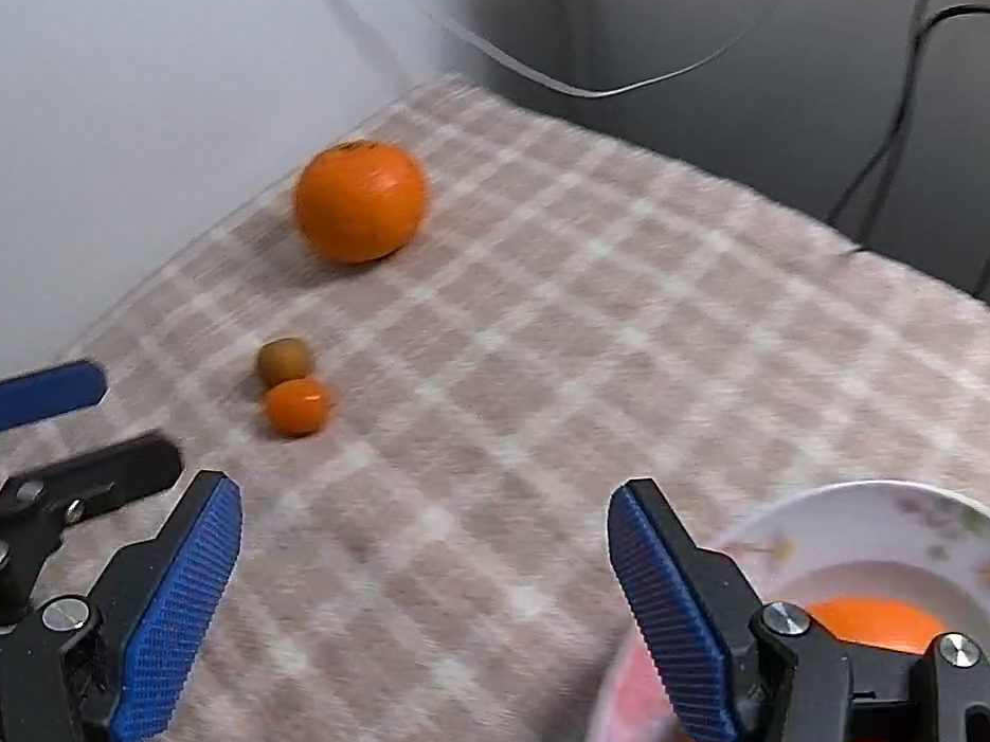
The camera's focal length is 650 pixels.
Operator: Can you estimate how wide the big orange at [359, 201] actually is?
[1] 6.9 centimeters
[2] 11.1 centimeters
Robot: 1
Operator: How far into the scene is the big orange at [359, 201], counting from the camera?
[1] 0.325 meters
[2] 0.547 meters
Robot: 1
